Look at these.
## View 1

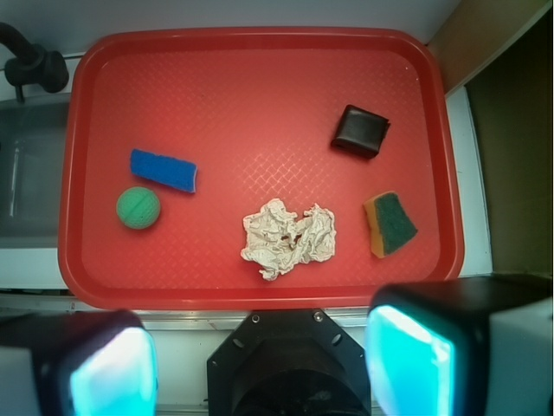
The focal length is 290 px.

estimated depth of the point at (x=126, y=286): 11.3 in.
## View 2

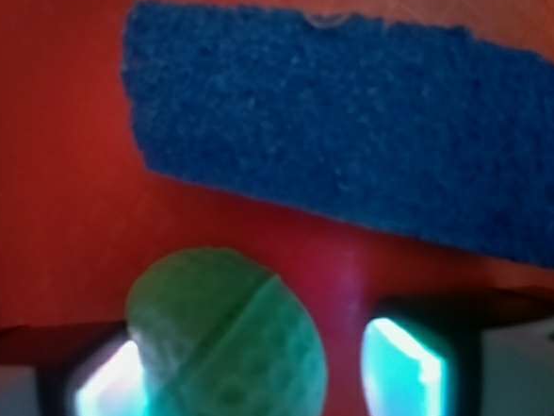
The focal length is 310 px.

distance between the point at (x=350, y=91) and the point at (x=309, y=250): 1.4 in.
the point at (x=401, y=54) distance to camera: 2.6 in.
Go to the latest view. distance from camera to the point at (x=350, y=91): 2.7 in.
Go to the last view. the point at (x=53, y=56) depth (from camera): 2.8 in.
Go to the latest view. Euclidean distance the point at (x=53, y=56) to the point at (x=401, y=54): 3.2 in.
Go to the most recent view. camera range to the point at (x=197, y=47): 2.7 in.
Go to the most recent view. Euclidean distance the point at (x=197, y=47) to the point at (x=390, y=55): 1.7 in.
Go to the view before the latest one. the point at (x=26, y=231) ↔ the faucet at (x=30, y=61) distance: 7.4 in.
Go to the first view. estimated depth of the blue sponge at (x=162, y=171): 11.3 in.
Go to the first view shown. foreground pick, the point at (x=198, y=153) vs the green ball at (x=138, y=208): The green ball at (x=138, y=208).
